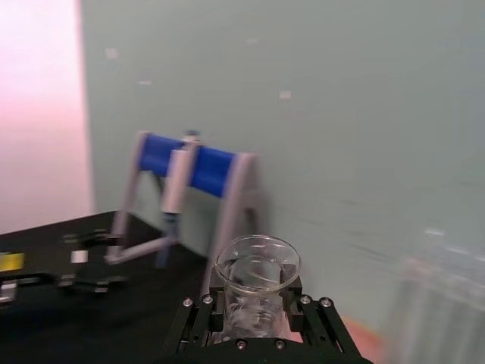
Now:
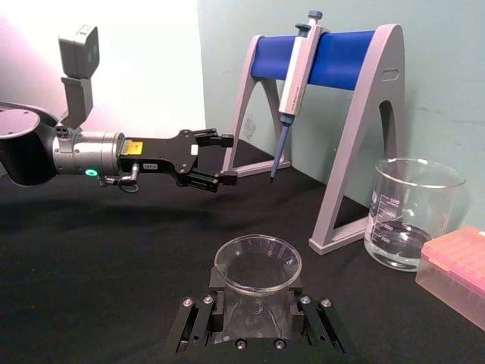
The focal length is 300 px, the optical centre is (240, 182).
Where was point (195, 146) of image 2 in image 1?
[80, 252]
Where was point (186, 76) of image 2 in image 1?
[69, 145]
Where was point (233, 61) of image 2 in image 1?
[122, 138]
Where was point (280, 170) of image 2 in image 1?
[171, 247]
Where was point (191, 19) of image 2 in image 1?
[76, 90]
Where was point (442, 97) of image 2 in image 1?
[291, 200]
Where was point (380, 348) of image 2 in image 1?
out of view
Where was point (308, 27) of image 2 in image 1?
[187, 143]
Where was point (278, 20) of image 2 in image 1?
[164, 113]
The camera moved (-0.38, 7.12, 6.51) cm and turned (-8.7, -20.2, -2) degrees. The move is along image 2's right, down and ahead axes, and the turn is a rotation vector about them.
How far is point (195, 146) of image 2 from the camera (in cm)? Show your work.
Same point in image 1: (80, 252)
Lens distortion: small
Corrected for the turn = (80, 252) rotated by (8.7, 20.2, 2) degrees = (199, 197)
Shift in y = 197 - 146 = 51 px
Pixels from centre = 197 - 182 = 15 px
Depth = (focal length * move down - pixels from centre * move ahead) / shift = (300 * 7.12 - 15 * 6.51) / 51 = (2136 - 97.65) / 51 = 2038.35 / 51 = 40.0 cm
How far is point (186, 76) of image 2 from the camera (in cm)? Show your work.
Same point in image 1: (69, 145)
Lens distortion: small
Corrected for the turn = (69, 145) rotated by (8.7, 20.2, 2) degrees = (189, 101)
Shift in y = 101 - 76 = 25 px
Pixels from centre = 101 - 182 = -81 px
Depth = (focal length * move down - pixels from centre * move ahead) / shift = (300 * 7.12 - (-81) * 6.51) / 25 = (2136 - (-527.31)) / 25 = 2663.31 / 25 = 106.5 cm
